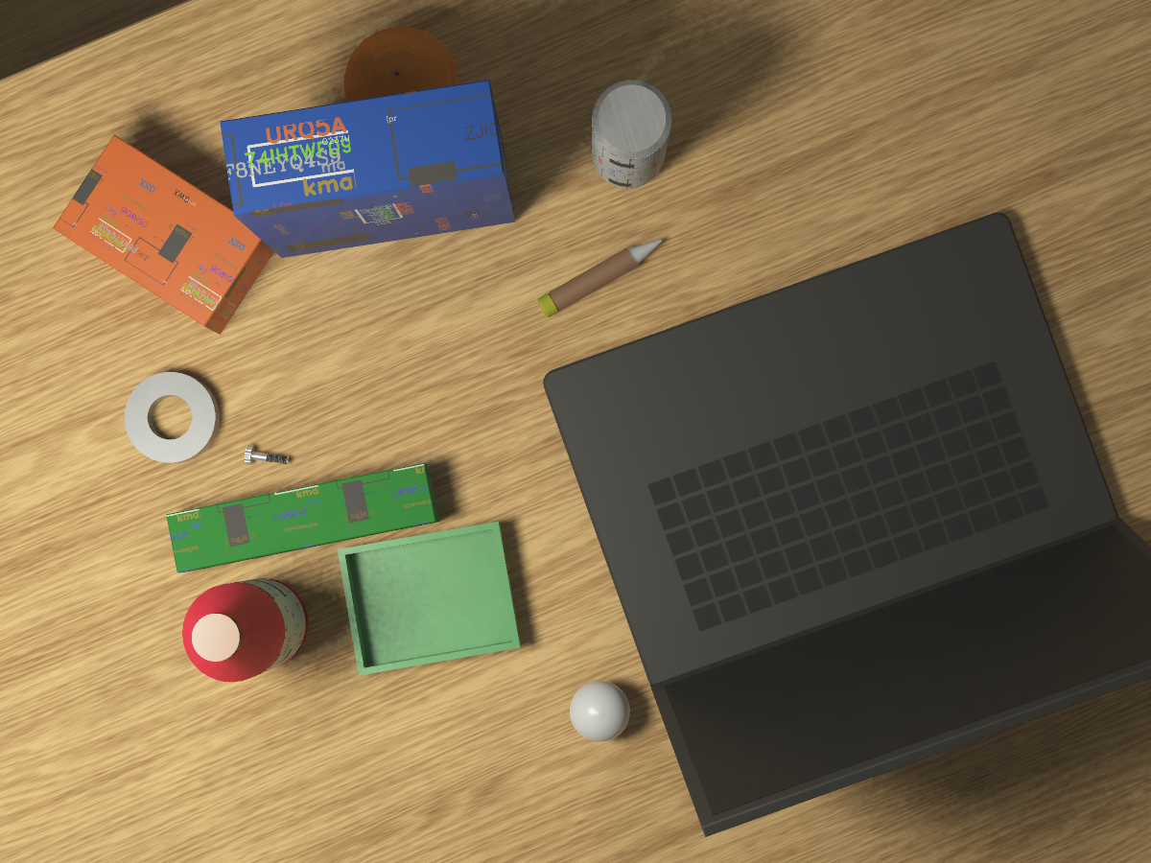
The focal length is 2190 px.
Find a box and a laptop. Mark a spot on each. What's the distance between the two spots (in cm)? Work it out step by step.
Box: at (302, 518), depth ~ 153.5 cm
Laptop: at (856, 522), depth ~ 156.1 cm
Offset across the image ~ 39.1 cm
Depth offset = 156.1 - 153.5 = 2.6 cm
Straight-line distance = sqrt(offset across the image**2 + depth offset**2) = sqrt(39.1**2 + 2.6**2) = 39.2 cm
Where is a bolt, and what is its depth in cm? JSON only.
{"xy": [262, 456], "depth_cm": 156.7}
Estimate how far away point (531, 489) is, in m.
1.575
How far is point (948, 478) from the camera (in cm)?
156.1
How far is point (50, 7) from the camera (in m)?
2.448
